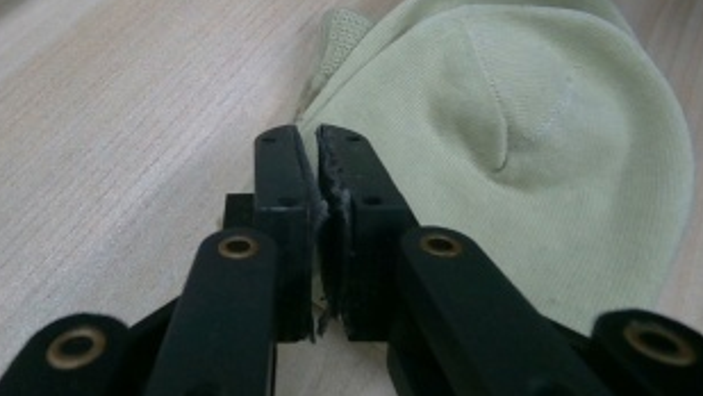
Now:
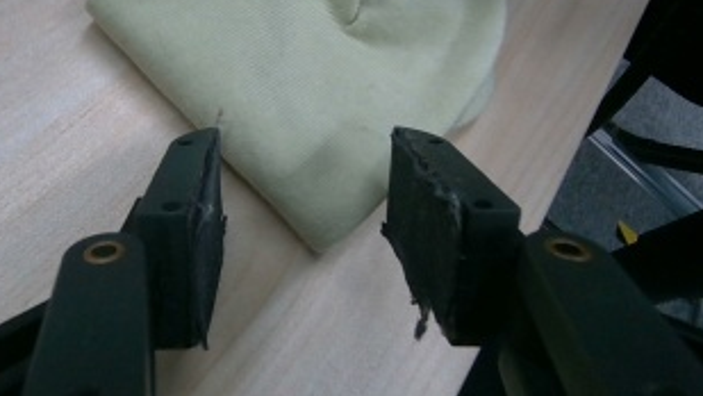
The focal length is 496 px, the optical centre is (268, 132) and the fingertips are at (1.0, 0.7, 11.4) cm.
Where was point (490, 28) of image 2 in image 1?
[673, 151]
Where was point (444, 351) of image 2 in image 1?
out of view
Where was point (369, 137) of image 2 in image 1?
[563, 311]
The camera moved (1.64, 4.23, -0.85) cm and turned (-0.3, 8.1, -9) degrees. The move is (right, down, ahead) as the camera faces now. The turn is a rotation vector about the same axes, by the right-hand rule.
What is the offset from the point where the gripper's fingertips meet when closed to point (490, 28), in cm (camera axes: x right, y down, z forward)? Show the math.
In image 1: (673, 151)
Lens distortion: small
Without the rotation = (673, 151) rotated by (0.3, -8.1, 9) degrees = (561, 199)
Shift in y = 199 - 28 = 171 px
Pixels from centre = 199 - 132 = 67 px
Depth = (focal length * move down - pixels from centre * move ahead) / shift = (496 * 4.23 - 67 * (-0.85)) / 171 = (2098.08 - (-56.95)) / 171 = 2155.03 / 171 = 12.6 cm
Right of the camera = (x - centre x) * depth / focal length = (490 - 268) * 12.6 / 496 = 5.6 cm
Down from the camera = (y - centre y) * depth / focal length = (28 - 132) * 12.6 / 496 = -2.6 cm
From the fingertips = (right, down, depth) - fingertips = (5.6, -2.6, 12.6) - (1.0, 0.7, 11.4) = (4.6, -3.3, 1.2) cm
Is that point where the fingertips would close? no
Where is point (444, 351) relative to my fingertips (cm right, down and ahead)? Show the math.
In image 1: out of view, so can't triangulate
Depth by eye: about 11.9 cm
Right of the camera = (x - centre x) * depth / focal length = (444 - 268) * 11.9 / 496 = 4.2 cm
Down from the camera = (y - centre y) * depth / focal length = (351 - 132) * 11.9 / 496 = 5.3 cm
From the fingertips = (right, down, depth) - fingertips = (4.2, 5.3, 11.9) - (1.0, 0.7, 11.4) = (3.2, 4.6, 0.5) cm
Is that point where the fingertips would close? no
